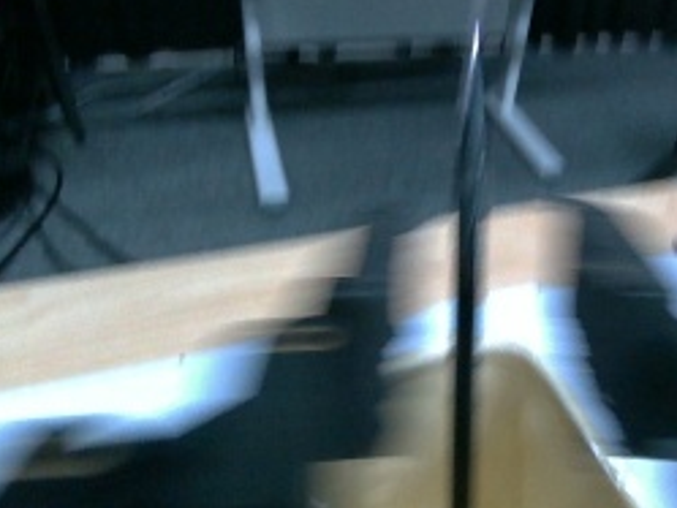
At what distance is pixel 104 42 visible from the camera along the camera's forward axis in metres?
1.959

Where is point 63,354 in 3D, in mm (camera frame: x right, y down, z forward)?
(-140, 52, 333)

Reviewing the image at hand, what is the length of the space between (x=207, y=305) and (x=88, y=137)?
1.493 m

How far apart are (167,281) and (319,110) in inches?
59.29

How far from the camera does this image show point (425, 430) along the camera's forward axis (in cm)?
18.6

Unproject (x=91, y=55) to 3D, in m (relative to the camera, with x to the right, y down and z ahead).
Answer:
(-0.773, -0.633, 1.981)

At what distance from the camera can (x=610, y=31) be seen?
7.057ft

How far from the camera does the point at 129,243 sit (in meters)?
1.365

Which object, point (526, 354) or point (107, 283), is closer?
point (526, 354)

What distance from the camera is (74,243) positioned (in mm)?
1367

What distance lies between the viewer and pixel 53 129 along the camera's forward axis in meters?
1.714

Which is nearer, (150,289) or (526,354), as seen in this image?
(526,354)

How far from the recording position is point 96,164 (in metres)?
1.592

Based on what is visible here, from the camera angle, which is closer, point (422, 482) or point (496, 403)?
point (496, 403)

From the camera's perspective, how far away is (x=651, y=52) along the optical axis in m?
2.206

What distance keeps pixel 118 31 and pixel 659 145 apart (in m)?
1.718

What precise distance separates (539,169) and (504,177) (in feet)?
0.340
